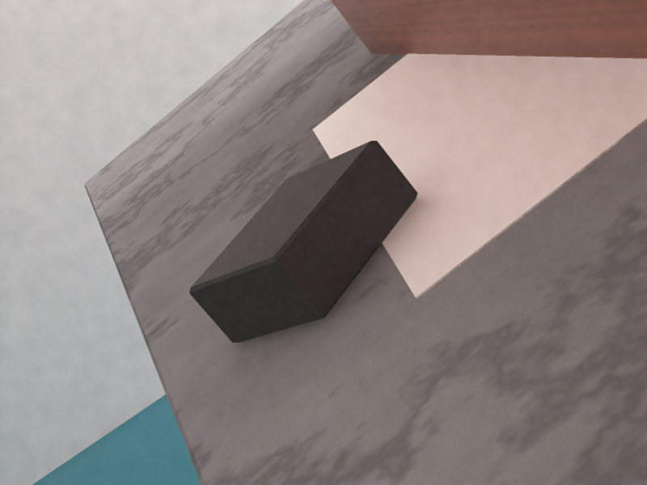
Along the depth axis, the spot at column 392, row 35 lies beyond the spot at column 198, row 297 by 0.20 meters.
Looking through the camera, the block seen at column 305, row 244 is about 0.36 meters away.
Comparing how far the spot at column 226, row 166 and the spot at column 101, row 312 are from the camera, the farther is the spot at column 101, row 312.
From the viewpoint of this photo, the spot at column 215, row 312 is 0.39 meters away.
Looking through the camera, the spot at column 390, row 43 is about 0.60 meters away.
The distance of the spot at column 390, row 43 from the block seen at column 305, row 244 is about 0.26 meters.
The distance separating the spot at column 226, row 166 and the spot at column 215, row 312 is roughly 0.28 meters.
